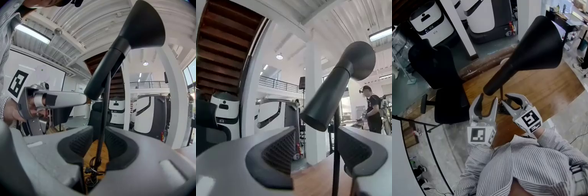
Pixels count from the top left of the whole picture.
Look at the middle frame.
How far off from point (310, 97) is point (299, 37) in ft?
4.320

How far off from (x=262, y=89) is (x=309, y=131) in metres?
5.120

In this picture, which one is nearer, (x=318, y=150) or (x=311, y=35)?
(x=318, y=150)

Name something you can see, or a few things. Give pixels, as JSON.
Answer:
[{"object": "stem", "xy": [336, 169]}]

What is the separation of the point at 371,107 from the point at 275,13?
8.112ft

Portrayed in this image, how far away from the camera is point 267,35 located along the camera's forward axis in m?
1.172

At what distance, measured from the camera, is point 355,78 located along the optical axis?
7.25 inches

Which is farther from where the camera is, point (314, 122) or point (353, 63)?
point (353, 63)

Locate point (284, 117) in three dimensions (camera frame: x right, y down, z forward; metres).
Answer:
(-0.165, 0.318, 1.431)

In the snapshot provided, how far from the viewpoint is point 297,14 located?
48.51 inches

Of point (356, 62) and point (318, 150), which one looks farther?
point (318, 150)

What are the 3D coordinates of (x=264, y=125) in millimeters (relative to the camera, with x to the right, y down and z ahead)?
(-459, 418, 1325)

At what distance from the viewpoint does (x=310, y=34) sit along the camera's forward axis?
5.047ft

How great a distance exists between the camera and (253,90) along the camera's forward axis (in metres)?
1.026

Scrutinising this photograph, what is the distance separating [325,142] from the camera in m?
1.217

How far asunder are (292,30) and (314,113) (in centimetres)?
187.0

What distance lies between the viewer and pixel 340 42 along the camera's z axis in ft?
5.745

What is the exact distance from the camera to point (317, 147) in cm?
112.2
